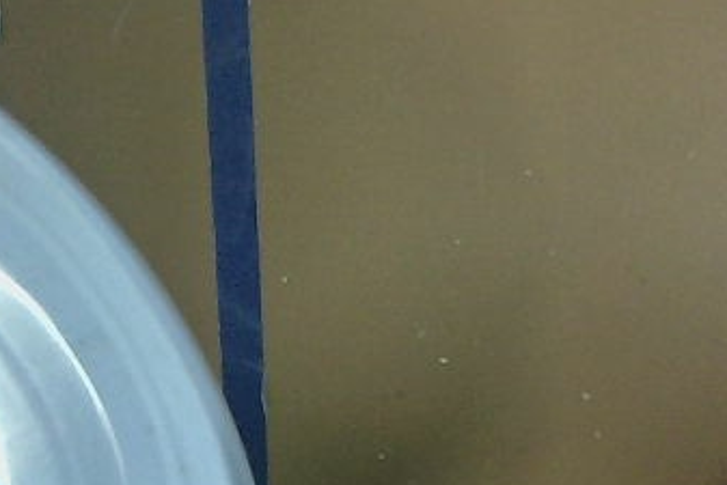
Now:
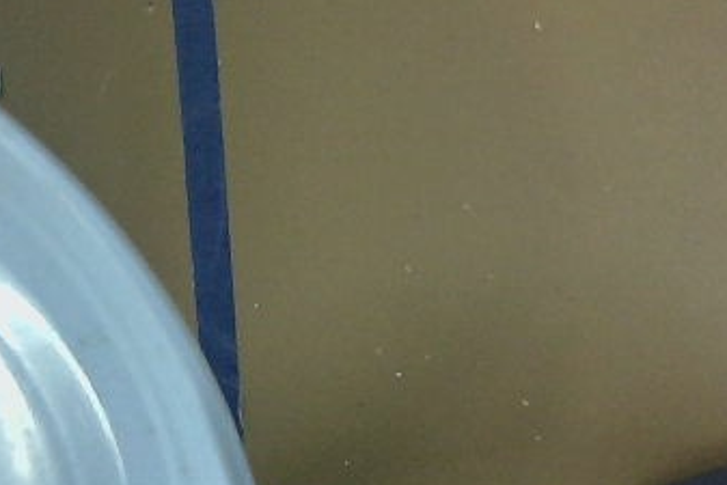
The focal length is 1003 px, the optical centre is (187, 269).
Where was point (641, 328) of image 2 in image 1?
[721, 315]
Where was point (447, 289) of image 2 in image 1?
[501, 266]
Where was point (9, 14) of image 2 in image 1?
out of view
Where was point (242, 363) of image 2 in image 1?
[267, 343]
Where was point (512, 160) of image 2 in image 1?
[582, 120]
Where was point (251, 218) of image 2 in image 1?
[281, 181]
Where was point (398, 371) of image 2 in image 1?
[441, 356]
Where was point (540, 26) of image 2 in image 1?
out of view
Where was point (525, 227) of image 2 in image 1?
[593, 197]
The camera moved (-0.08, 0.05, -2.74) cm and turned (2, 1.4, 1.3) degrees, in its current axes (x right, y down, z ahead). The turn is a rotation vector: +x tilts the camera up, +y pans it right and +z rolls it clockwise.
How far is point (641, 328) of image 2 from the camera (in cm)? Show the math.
Match in image 1: (721, 315)
Lens distortion: small
Corrected for the turn = (721, 315) rotated by (-2, -1.4, -1.3) degrees = (692, 338)
Shift in x = 692 - 641 = 51 px
Pixels from centre = 692 - 187 = 505 px
Depth = (focal length · move right - pixels from centre · move ahead) / shift = (1003 · (-0.08) - 505 · (-2.74)) / 51 = (-80.24 - (-1383.7)) / 51 = 1303.46 / 51 = 25.6 cm
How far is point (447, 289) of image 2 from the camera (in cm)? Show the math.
Match in image 1: (501, 266)
Lens distortion: small
Corrected for the turn = (501, 266) rotated by (-2, -1.4, -1.3) degrees = (475, 294)
Shift in x = 475 - 447 = 28 px
Pixels from centre = 475 - 187 = 288 px
Depth = (focal length · move right - pixels from centre · move ahead) / shift = (1003 · (-0.08) - 288 · (-2.74)) / 28 = (-80.24 - (-789.12)) / 28 = 708.88 / 28 = 25.3 cm
